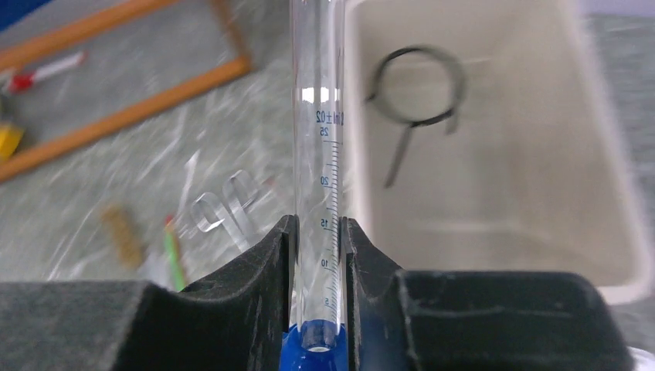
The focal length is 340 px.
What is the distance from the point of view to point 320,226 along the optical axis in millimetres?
138

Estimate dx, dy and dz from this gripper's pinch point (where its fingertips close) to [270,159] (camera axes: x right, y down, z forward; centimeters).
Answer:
(-7.5, -5.0, 28.3)

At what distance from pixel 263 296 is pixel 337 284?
0.059m

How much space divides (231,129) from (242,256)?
37.7cm

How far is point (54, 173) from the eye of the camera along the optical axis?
17.63 inches

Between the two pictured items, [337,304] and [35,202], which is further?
[35,202]

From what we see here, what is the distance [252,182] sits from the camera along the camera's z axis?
426 mm

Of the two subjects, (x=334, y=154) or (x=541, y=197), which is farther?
(x=541, y=197)

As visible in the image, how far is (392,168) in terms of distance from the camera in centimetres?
41.9

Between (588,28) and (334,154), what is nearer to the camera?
(334,154)

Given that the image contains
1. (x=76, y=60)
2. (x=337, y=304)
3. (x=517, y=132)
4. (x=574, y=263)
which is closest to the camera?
(x=337, y=304)

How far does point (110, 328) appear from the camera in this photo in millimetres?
31

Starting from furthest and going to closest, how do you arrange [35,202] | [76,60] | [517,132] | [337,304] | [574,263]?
1. [76,60]
2. [35,202]
3. [517,132]
4. [574,263]
5. [337,304]

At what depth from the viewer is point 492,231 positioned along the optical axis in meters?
0.389

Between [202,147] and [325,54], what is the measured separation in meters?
0.350

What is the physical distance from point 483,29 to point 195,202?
15.46 inches

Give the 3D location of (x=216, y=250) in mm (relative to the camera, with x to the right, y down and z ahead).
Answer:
(-142, 80, 406)

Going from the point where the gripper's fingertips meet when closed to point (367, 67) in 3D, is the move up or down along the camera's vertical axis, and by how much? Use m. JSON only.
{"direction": "up", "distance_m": 0.156}

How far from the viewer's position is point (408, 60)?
1.502 ft

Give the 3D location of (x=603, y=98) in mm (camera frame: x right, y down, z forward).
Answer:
(224, -71, 274)

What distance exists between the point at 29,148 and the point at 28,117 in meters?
0.051

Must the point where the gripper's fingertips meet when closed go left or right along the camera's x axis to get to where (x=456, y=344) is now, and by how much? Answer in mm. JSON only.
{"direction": "right", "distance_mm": 17}

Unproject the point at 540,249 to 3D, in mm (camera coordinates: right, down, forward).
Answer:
(232, 73, 373)

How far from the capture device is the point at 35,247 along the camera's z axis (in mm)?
422

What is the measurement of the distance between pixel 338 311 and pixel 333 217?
0.123ft

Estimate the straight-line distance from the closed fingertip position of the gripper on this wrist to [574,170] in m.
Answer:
0.278

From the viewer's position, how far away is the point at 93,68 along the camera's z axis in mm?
487
